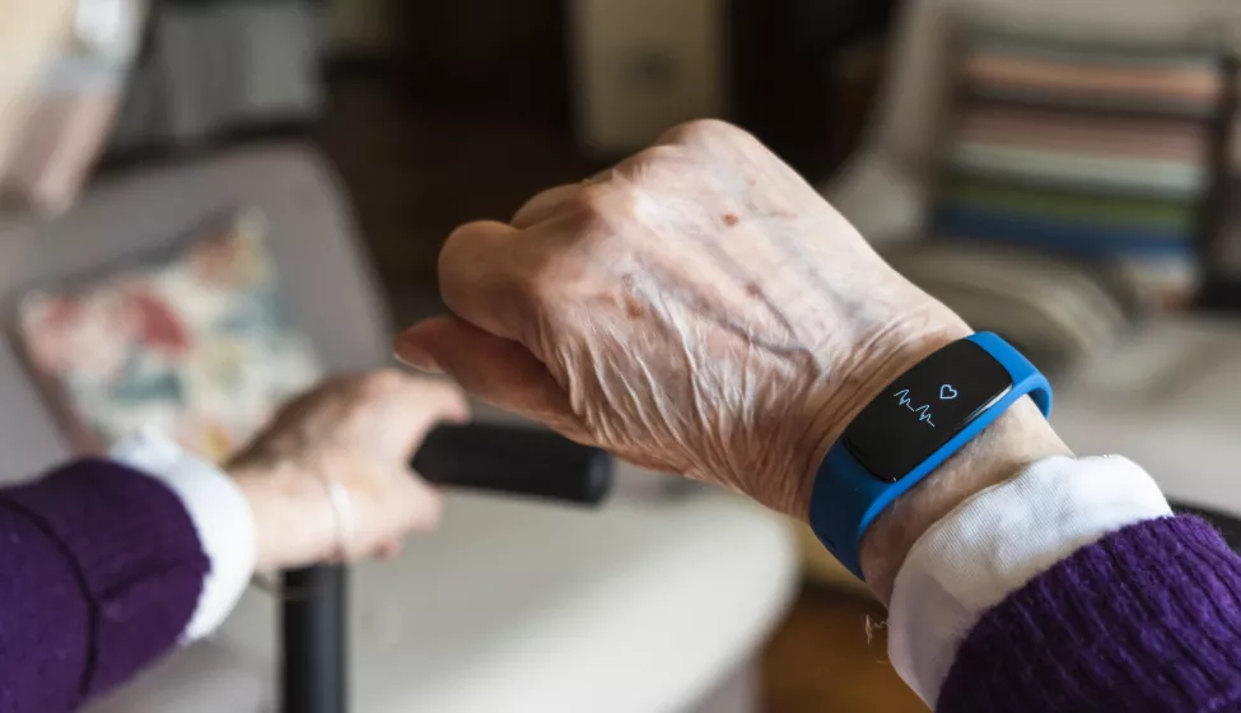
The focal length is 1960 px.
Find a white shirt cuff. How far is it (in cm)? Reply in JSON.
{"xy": [1004, 553], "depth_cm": 43.6}
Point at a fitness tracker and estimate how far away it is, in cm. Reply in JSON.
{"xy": [914, 434], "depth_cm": 45.9}
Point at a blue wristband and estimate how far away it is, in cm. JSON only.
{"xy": [873, 493], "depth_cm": 45.7}
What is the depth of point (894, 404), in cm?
46.6
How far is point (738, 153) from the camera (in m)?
0.499
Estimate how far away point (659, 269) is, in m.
0.487
